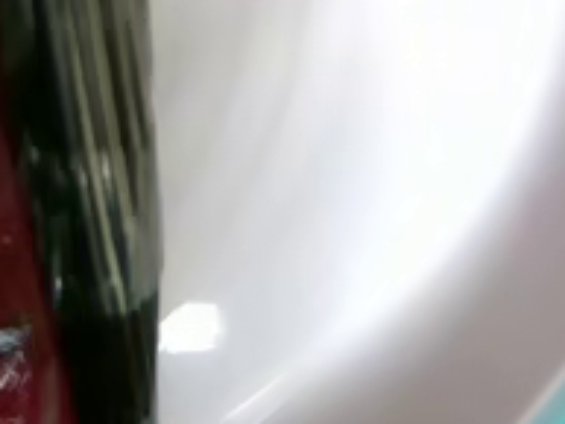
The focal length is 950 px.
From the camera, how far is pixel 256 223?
129mm

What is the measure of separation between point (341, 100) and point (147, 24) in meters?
0.027

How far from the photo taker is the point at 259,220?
12.9cm

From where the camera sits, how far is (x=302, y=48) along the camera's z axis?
120 mm

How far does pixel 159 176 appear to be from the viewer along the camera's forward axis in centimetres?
12.3

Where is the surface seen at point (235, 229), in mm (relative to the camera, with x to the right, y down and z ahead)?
(-7, 2, 129)

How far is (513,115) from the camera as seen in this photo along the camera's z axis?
4.87 inches

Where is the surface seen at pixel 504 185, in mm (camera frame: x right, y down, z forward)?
(28, -4, 127)

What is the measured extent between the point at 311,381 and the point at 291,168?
32 millimetres

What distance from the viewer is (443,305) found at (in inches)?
5.29

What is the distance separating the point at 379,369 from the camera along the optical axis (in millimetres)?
138

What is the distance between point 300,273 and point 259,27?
0.035 meters

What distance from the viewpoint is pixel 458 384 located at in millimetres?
140

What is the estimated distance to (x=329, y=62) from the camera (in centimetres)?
12.1

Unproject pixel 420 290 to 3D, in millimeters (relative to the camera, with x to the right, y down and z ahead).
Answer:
(18, 10, 134)
